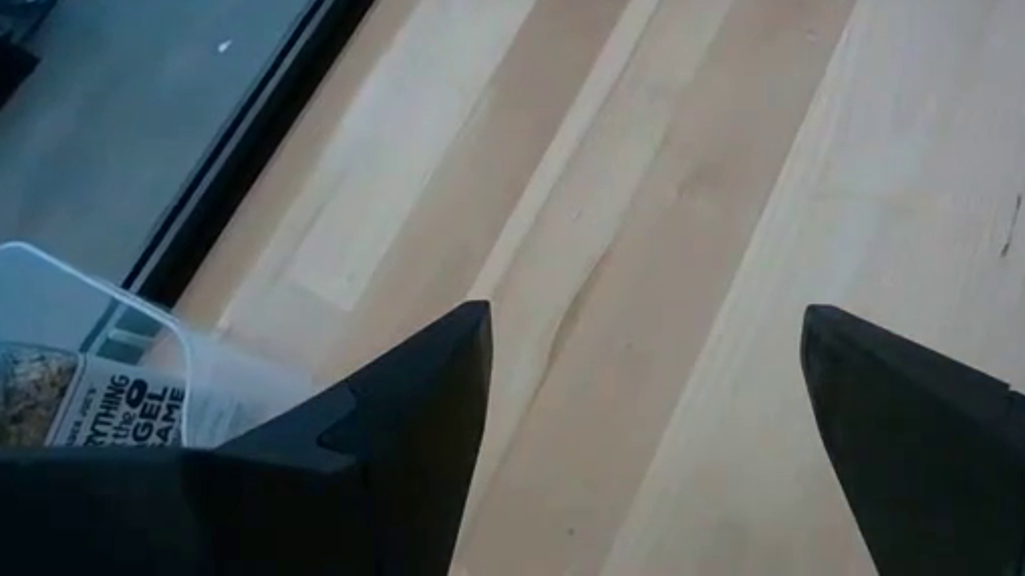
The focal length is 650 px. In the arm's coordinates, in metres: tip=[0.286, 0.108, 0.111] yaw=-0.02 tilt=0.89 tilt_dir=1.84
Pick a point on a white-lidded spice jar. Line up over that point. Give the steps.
White-lidded spice jar: pixel (13, 393)
Where the gripper would land: (727, 444)
Gap right in the picture ≈ -0.195 m
Gap up in the picture ≈ 0.009 m
Picture right, in the arm's axes = (cos(yaw), sin(yaw)) = (cos(-0.02), sin(-0.02)) = (1.000, -0.020)
Picture up, in the arm's axes = (-sin(yaw), cos(yaw)) = (0.020, 1.000)
Move = gap right × picture right + gap up × picture up = -0.195 × (1.000, -0.020) + 0.009 × (0.020, 1.000) = (-0.195, 0.013) m
Target = tip + move = (0.286, 0.108) + (-0.195, 0.013) = (0.091, 0.121) m
Distance to move = √((-0.195)² + 0.013²) = 0.195 m
Lined up before moving (within 0.02 m)? 0.195 ≥ 0.02, so no
